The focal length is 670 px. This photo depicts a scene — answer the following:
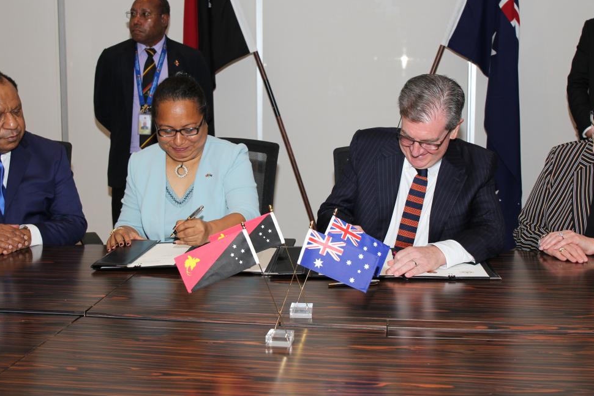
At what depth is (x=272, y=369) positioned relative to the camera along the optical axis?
1585mm

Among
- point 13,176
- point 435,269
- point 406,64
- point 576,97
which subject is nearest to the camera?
point 435,269

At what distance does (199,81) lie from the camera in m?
4.75

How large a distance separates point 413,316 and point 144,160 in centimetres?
165

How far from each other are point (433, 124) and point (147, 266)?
1.18 m

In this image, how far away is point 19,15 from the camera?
5.69 metres

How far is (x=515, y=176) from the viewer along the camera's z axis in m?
5.06

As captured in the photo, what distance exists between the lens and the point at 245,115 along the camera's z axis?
5.64 meters

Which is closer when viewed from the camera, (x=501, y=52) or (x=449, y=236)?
(x=449, y=236)

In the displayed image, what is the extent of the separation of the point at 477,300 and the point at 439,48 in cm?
349

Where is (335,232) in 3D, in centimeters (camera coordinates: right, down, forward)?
(12, 10, 206)

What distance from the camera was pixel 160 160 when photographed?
309 cm

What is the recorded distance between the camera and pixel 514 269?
2441 mm

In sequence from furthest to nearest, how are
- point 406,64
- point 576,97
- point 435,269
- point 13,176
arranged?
point 406,64 > point 576,97 > point 13,176 > point 435,269

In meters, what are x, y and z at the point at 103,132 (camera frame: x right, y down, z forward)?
(-1.66, -0.56, 5.78)

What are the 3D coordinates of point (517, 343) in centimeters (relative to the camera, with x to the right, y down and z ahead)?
(57, 38, 174)

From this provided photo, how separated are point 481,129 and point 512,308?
12.2ft

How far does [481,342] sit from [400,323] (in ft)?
0.75

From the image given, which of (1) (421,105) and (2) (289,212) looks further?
(2) (289,212)

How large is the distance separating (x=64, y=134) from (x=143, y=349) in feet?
14.7

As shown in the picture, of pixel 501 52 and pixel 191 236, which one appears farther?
pixel 501 52

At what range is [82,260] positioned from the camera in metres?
2.61

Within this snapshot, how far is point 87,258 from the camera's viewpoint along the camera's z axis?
2.63m
